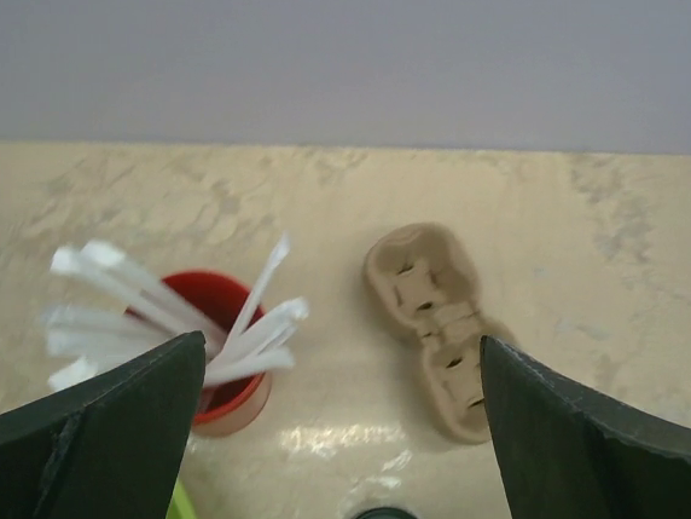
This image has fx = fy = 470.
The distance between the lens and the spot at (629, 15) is 18.1 inches.
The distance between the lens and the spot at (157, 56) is 18.3 inches.
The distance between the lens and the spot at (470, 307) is 18.1 inches.
